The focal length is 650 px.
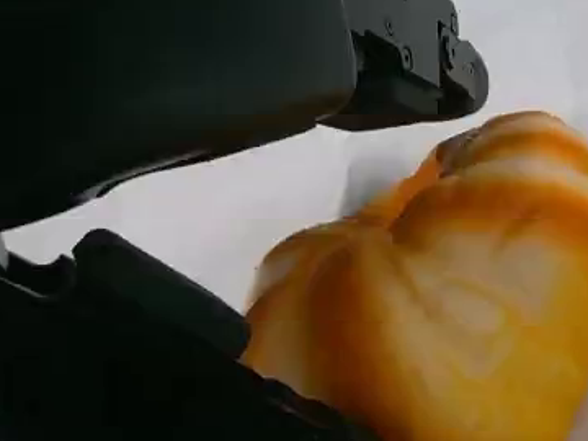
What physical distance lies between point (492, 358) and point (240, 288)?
0.145 m

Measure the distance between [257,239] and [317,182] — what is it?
3.3 cm

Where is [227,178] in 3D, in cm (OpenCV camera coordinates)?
(-3.0, -1.9, 31.2)

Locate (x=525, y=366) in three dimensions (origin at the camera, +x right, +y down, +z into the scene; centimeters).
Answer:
(4.4, 2.8, 11.7)

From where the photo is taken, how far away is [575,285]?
12.2cm

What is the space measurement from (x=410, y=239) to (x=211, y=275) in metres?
0.151

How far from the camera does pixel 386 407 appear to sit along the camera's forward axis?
0.370 feet

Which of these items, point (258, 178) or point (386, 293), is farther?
point (258, 178)

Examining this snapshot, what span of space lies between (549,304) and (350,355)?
40 millimetres

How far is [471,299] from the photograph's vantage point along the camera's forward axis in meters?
0.120

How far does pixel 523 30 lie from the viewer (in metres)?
0.235

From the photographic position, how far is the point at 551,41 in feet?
0.725

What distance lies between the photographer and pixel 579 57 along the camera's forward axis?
206mm

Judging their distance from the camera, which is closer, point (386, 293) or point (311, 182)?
point (386, 293)

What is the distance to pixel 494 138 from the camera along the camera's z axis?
5.65 inches

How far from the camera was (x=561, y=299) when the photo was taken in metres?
0.121

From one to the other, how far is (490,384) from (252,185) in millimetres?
193

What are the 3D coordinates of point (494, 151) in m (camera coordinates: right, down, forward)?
(0.044, -0.015, 0.141)

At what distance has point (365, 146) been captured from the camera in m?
0.254

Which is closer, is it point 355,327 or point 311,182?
point 355,327
